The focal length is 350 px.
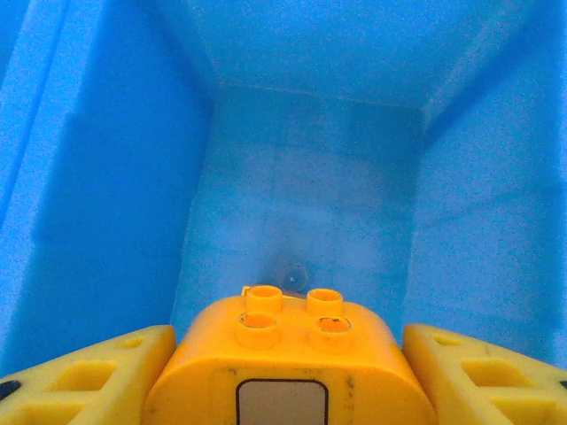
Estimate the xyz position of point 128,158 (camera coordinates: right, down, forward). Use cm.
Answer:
(-5.9, -2.1, 13.1)

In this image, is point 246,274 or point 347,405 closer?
point 347,405

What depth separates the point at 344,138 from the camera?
8.08 inches

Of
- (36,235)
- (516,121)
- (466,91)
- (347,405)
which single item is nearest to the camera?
(347,405)

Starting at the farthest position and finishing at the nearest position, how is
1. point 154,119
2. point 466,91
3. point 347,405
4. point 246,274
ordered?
1. point 246,274
2. point 466,91
3. point 154,119
4. point 347,405

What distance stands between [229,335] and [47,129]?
77 millimetres

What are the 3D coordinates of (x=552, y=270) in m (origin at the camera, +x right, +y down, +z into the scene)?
(0.078, 0.017, 0.100)

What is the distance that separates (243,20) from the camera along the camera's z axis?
0.17m

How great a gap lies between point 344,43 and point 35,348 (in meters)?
0.18

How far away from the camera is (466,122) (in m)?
0.16

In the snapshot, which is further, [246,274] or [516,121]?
[246,274]

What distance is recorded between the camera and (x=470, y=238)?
0.470 ft

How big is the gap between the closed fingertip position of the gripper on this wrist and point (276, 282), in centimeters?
9.9

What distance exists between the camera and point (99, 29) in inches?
4.08

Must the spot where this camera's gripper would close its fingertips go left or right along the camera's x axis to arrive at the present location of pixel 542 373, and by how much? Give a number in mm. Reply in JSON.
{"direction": "right", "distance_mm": 48}

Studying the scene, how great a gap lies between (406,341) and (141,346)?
66mm

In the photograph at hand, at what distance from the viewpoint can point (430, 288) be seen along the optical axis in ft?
0.55

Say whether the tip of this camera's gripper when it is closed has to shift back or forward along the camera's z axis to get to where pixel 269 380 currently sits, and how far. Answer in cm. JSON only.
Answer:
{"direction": "back", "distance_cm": 2.6}

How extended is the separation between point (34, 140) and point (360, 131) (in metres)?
0.16

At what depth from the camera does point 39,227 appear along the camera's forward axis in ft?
0.31

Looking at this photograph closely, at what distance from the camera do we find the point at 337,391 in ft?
0.23

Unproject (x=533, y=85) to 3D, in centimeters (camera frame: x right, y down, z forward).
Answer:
(8.7, -4.4, 11.9)

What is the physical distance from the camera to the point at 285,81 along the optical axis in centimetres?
20.6

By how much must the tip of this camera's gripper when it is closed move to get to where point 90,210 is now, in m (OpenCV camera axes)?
(-0.065, -0.036, 0.020)

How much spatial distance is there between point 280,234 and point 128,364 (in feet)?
0.43

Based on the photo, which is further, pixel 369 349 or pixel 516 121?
pixel 516 121

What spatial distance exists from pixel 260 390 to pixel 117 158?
96 millimetres
